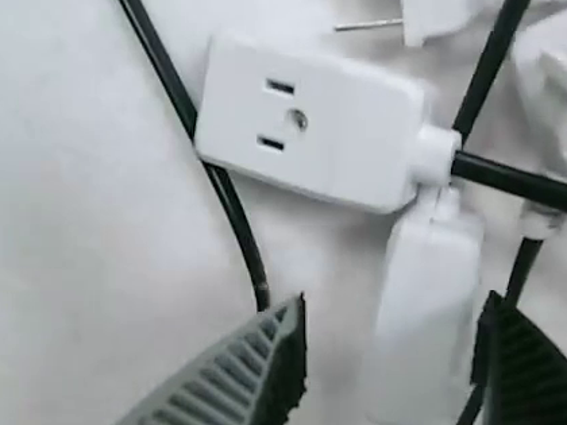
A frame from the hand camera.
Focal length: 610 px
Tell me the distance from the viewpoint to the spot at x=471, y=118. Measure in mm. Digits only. 110
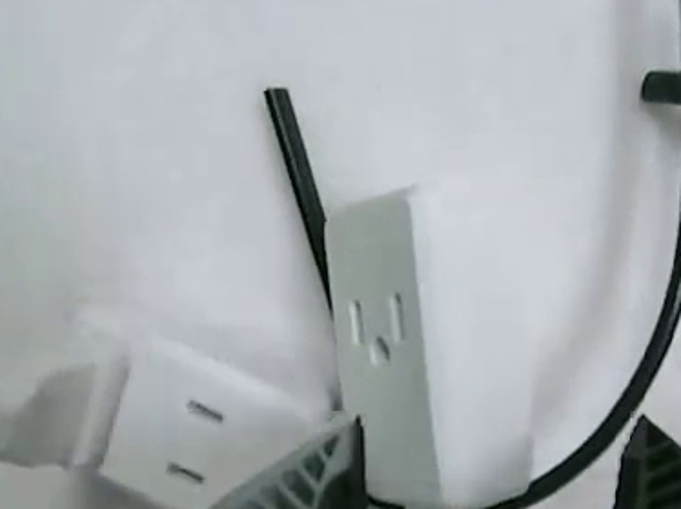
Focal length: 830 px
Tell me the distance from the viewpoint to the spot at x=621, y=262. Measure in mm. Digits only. 126
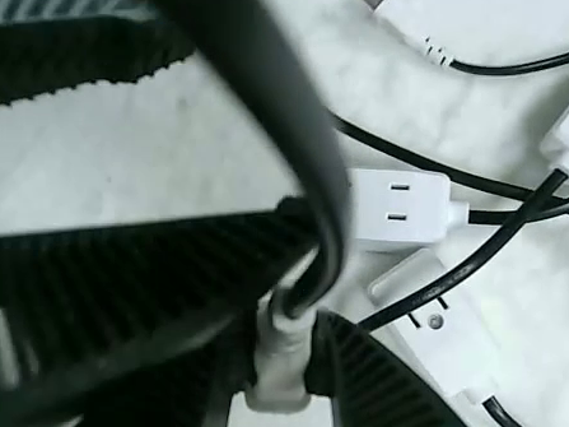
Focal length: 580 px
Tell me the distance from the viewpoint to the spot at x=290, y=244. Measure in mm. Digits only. 92
